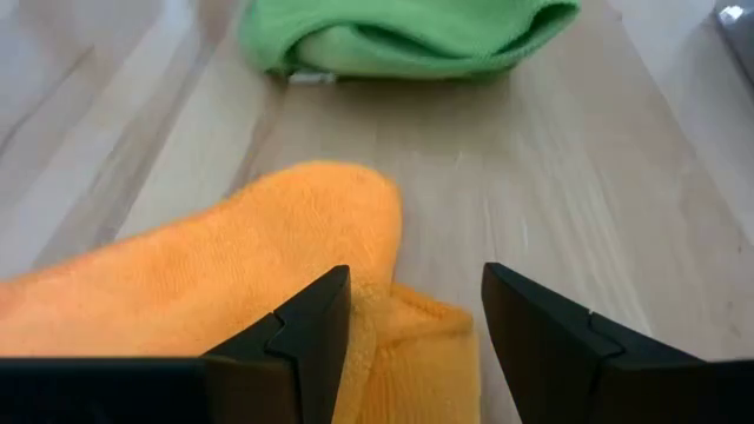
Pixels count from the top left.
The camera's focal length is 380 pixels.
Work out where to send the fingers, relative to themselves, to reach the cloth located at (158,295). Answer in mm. Left 83 millimeters, then down 13 millimeters, then forward 11 millimeters.
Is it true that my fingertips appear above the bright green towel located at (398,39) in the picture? No.
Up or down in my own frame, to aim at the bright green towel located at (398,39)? Up.
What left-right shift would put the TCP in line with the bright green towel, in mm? Left 2 millimeters.
